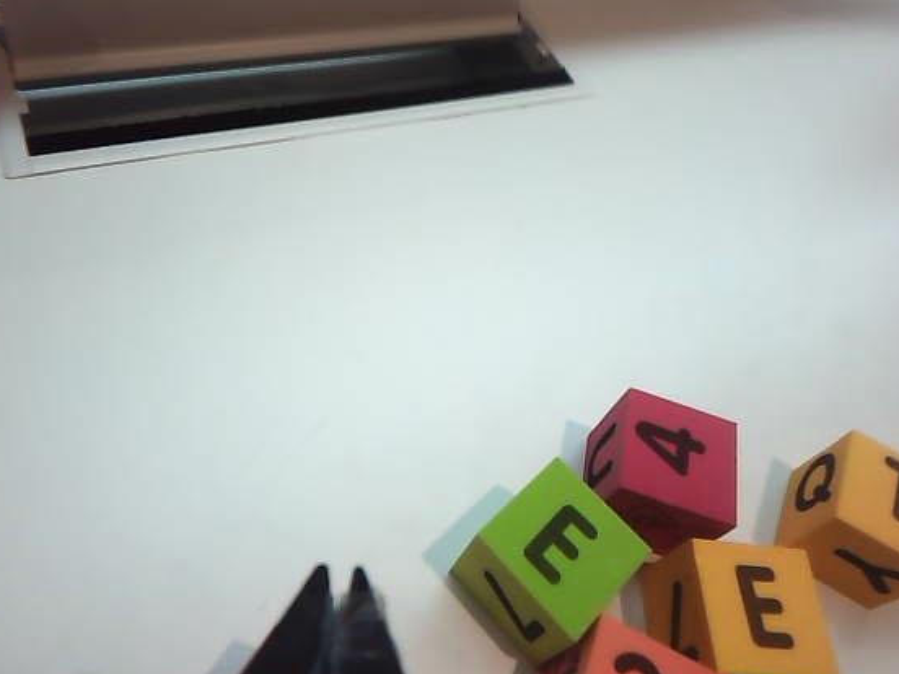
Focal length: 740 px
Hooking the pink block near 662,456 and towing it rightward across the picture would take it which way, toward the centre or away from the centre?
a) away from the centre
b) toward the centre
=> a)
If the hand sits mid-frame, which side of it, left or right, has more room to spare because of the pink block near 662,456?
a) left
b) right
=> a)
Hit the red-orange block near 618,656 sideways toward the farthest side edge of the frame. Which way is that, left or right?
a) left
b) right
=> a)
